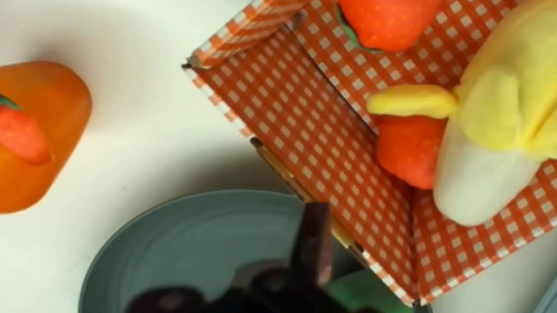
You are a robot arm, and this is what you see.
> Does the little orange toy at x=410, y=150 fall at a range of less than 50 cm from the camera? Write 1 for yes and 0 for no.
1
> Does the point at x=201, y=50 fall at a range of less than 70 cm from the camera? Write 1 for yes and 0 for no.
1
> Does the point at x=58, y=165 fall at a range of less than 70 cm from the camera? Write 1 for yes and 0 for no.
1
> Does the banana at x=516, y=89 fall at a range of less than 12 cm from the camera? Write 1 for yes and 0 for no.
0
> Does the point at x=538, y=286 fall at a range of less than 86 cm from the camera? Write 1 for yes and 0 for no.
1
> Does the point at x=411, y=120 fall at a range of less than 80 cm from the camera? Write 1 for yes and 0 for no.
1
